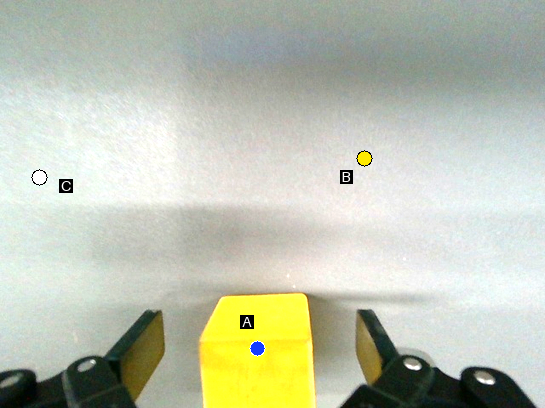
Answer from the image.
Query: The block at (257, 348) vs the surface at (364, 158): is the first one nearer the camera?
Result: yes
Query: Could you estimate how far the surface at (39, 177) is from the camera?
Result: around 18.5 cm
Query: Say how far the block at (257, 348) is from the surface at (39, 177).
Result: around 15.5 cm
